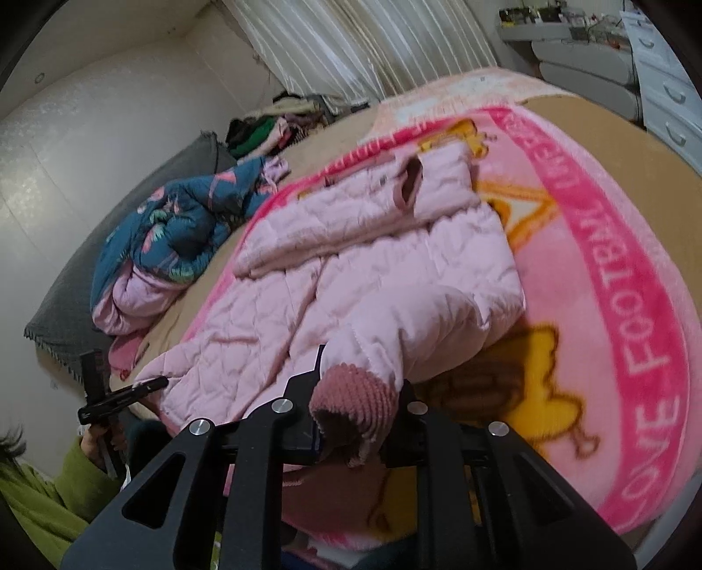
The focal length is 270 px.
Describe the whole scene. A pale pink quilted jacket is laid partly folded on a bright pink blanket with yellow cartoon figures, and a black gripper is holding the end of one sleeve. A bunched blue floral bedcover, a dark grey cushion and a pile of clothes lie to the left and behind it. At the lower left, someone in a green top holds another black device, and there are curtains and white drawers at the back of the room.
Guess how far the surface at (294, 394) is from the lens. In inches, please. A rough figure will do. I'd estimate 3 inches.
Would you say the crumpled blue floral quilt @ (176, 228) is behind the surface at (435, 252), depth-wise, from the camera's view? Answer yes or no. yes
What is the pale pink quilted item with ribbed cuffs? A padded jacket
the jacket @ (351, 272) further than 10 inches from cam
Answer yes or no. yes
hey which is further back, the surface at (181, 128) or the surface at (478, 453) The surface at (181, 128) lies farther out.
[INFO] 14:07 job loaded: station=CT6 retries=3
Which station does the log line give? The log line gives the station as CT6.
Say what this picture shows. A black gripper holds the sleeve of a pink padded jacket that is spread over a pink patterned blanket in a cluttered room.
